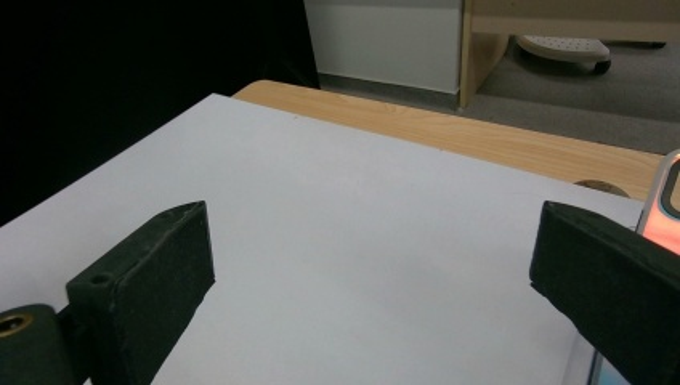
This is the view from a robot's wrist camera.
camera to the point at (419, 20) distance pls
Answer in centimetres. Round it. 134 centimetres
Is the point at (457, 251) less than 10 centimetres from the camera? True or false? False
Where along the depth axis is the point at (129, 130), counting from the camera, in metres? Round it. 1.06 metres
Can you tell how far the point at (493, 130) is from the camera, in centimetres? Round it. 41 centimetres
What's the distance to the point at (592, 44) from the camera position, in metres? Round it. 1.47 metres
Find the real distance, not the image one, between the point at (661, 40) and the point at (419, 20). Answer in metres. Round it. 0.74 metres
